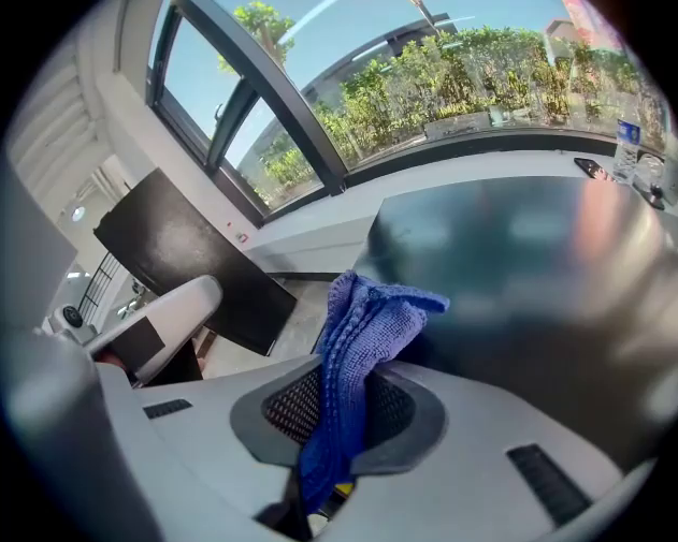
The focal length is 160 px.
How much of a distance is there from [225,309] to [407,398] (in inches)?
35.93

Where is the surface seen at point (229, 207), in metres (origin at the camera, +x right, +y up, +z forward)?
(-0.880, 0.512, 1.122)

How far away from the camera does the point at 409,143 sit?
0.52 metres

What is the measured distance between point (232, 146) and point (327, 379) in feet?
4.49

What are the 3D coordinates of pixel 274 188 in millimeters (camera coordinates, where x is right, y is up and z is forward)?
(-455, 585, 1039)

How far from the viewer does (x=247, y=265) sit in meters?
0.80

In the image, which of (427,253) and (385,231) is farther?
(385,231)

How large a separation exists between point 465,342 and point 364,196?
1.865 ft

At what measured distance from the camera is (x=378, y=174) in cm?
60.5

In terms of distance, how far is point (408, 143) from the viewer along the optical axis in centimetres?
51.8

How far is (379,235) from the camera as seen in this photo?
0.20 metres

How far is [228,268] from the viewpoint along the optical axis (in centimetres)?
73.0

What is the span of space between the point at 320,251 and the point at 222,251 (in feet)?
1.61

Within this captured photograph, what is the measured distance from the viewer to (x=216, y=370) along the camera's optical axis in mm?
1133

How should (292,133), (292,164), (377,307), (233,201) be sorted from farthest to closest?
(233,201) → (292,164) → (292,133) → (377,307)

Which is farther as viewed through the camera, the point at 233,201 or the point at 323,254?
the point at 233,201

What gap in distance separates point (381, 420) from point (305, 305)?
0.98 metres

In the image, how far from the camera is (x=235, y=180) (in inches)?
43.69

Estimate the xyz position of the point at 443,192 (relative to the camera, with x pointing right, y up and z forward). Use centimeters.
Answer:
(14.2, 10.8, 18.8)

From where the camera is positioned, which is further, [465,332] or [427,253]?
[427,253]

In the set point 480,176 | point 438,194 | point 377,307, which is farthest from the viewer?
point 480,176

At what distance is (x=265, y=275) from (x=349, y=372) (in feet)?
2.98

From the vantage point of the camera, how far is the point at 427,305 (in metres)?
0.08
